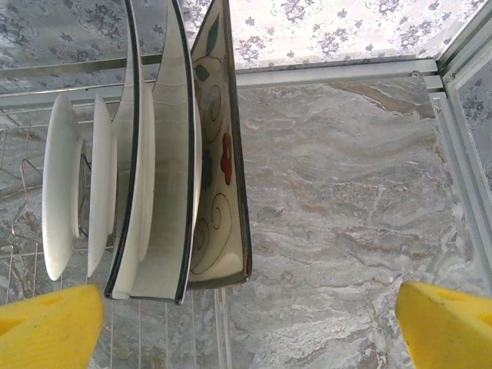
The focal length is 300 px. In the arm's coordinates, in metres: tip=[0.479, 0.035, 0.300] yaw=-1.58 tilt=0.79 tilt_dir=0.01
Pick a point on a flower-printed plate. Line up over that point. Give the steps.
Flower-printed plate: pixel (219, 154)
Spot straight below the gripper: (256, 294)
Error right in the image ≈ -0.023 m
Error up in the image ≈ 0.099 m
Image right, in the arm's axes = (cos(yaw), sin(yaw)) = (cos(-1.58), sin(-1.58)) = (-0.009, -1.000)
Image up, in the arm's axes = (-sin(yaw), cos(yaw)) = (1.000, -0.009)
Move = error right × image right + error up × image up = -0.023 × (-0.009, -1.000) + 0.099 × (1.000, -0.009) = (0.099, 0.022) m
Goal = tip + move = (0.479, 0.035) + (0.099, 0.022) = (0.578, 0.057) m
Distance to move = √(0.099² + 0.022²) = 0.101 m
Already lined up (within 0.02 m)? 0.101 ≥ 0.02, so no
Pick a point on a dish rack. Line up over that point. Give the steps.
Dish rack: pixel (23, 177)
Spot straight below the gripper: (256, 294)
Error right in the image ≈ -0.310 m
Error up in the image ≈ 0.153 m
Image right, in the arm's axes = (cos(yaw), sin(yaw)) = (cos(-1.58), sin(-1.58)) = (-0.009, -1.000)
Image up, in the arm's axes = (-sin(yaw), cos(yaw)) = (1.000, -0.009)
Move = error right × image right + error up × image up = -0.310 × (-0.009, -1.000) + 0.153 × (1.000, -0.009) = (0.156, 0.309) m
Goal = tip + move = (0.479, 0.035) + (0.156, 0.309) = (0.635, 0.344) m
Distance to move = √(0.156² + 0.309²) = 0.346 m
Already lined up (within 0.02 m)? 0.346 ≥ 0.02, so no
